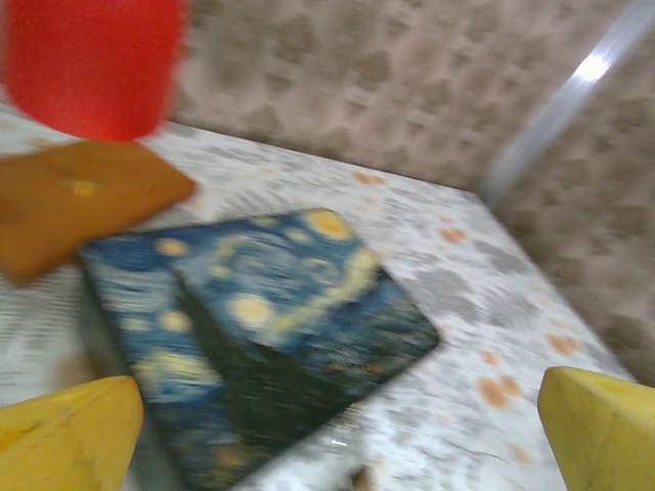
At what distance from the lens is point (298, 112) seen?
2.090 ft

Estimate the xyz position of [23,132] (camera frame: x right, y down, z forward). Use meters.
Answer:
(-0.326, -0.120, 0.417)

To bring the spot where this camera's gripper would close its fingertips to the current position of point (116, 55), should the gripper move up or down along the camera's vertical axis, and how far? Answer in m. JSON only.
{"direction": "up", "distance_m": 0.121}

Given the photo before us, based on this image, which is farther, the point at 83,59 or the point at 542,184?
the point at 542,184

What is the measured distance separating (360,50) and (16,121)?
45.1 centimetres

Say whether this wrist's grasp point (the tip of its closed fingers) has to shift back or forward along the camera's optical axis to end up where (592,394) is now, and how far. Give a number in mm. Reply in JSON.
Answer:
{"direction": "back", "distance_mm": 18}

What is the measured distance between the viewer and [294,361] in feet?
0.85

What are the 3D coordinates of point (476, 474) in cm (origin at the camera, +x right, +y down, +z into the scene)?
(13.5, 21.2, 36.6)

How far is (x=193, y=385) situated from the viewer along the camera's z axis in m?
0.22

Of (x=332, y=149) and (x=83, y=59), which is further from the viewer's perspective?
(x=332, y=149)

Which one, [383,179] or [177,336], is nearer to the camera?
[177,336]

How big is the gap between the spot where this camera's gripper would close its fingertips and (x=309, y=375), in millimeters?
173

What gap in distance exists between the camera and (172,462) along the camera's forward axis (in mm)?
188

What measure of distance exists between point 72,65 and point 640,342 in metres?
0.85

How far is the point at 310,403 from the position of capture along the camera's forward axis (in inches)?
9.58

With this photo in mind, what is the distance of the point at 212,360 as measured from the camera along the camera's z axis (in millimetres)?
234

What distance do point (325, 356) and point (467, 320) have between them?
32.5 cm

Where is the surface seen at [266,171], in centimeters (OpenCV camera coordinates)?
(-9.4, -10.9, 58.0)

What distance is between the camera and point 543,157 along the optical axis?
0.84 metres

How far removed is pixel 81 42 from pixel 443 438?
40.5 centimetres

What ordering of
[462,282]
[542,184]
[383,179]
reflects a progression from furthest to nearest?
[542,184], [383,179], [462,282]

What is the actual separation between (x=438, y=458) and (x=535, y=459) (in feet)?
0.43

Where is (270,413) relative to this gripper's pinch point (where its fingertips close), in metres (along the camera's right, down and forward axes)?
(-0.036, 0.062, 0.134)

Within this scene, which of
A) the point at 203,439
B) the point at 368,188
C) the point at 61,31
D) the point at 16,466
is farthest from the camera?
the point at 368,188

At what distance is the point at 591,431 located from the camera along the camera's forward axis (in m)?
0.08

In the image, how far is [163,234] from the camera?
0.29 meters

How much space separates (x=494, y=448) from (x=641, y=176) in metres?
0.58
